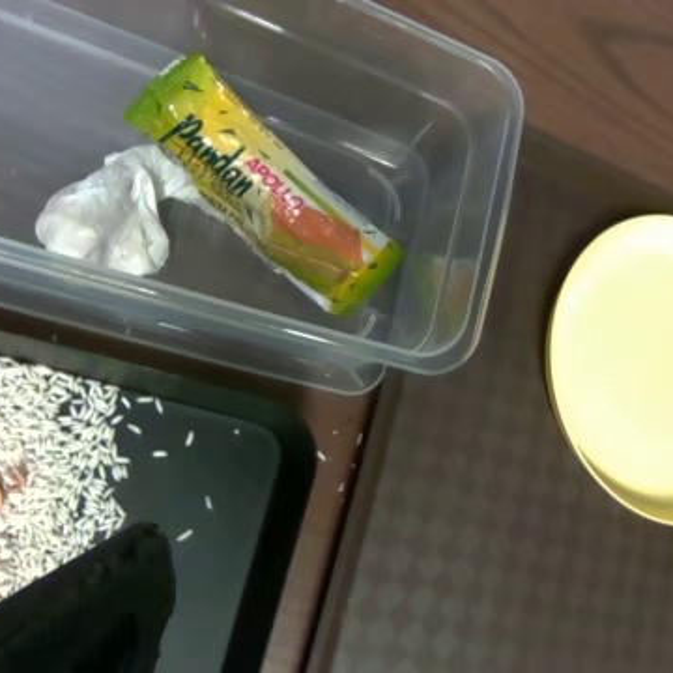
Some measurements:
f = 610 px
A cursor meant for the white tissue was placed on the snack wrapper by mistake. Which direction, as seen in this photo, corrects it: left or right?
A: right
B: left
B: left
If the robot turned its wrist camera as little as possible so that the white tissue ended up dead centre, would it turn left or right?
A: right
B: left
B: left
